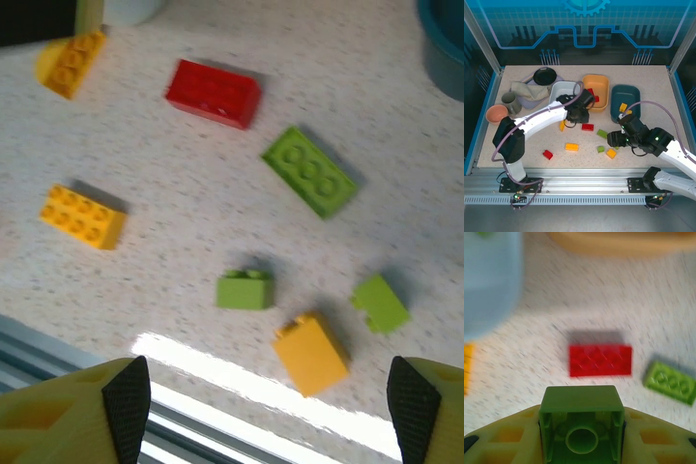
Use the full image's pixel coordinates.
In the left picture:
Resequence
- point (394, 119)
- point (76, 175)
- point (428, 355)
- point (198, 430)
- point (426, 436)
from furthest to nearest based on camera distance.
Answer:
point (76, 175) > point (198, 430) > point (394, 119) > point (428, 355) > point (426, 436)

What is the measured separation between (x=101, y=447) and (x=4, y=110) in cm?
38.0

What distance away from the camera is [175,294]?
0.942ft

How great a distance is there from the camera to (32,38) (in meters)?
0.15

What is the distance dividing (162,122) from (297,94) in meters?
0.11

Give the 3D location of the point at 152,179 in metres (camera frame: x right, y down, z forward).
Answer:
(-0.062, -0.041, 0.304)

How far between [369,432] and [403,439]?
7.01 inches

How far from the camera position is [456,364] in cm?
21.8

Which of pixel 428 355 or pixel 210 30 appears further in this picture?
pixel 210 30

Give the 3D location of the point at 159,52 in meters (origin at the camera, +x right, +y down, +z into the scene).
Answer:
(-0.058, -0.147, 0.315)

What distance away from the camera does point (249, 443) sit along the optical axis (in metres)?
0.26

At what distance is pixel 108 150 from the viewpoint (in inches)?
12.65

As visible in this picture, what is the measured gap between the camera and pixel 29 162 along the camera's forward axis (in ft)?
1.14

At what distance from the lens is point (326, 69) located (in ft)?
0.87

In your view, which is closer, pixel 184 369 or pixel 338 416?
pixel 338 416

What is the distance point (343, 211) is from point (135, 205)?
0.530 feet

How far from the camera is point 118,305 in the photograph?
0.30 m
